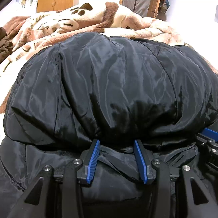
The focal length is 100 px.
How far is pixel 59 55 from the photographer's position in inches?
3.96

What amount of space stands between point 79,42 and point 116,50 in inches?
2.10

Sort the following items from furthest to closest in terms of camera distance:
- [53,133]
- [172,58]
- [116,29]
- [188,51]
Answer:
[116,29]
[188,51]
[172,58]
[53,133]

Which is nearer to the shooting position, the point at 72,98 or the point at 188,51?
the point at 72,98

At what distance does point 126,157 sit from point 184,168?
5.9 centimetres

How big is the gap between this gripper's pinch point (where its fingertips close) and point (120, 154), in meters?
0.028

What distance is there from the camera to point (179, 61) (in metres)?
0.105

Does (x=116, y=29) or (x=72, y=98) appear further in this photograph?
(x=116, y=29)

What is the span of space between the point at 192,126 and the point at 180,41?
26.98 inches

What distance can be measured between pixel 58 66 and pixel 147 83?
96 mm

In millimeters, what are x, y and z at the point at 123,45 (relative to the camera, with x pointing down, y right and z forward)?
(-88, 18, 123)

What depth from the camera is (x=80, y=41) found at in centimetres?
12.2

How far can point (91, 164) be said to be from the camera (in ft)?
0.241

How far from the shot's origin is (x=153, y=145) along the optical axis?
99 millimetres

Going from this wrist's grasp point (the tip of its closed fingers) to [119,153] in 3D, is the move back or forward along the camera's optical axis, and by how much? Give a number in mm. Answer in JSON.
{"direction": "back", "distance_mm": 26}

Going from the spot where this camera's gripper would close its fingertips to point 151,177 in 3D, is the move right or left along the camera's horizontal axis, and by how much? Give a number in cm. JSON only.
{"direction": "right", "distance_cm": 2.0}

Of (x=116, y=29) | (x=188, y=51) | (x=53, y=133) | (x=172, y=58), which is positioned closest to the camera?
(x=53, y=133)

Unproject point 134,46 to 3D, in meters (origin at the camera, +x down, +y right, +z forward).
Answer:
(-0.086, 0.032, 0.120)

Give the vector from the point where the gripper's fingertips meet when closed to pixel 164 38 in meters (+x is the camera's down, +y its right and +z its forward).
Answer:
(-0.454, 0.299, 0.297)

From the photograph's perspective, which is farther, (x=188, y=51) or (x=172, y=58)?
(x=188, y=51)

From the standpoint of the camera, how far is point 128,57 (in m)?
0.107

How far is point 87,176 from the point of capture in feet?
0.198

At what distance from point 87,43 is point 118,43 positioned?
0.044m

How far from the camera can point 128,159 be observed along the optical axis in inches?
3.69

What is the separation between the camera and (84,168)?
6.6 cm

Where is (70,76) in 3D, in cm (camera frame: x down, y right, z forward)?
(-3.3, -3.9, 9.5)
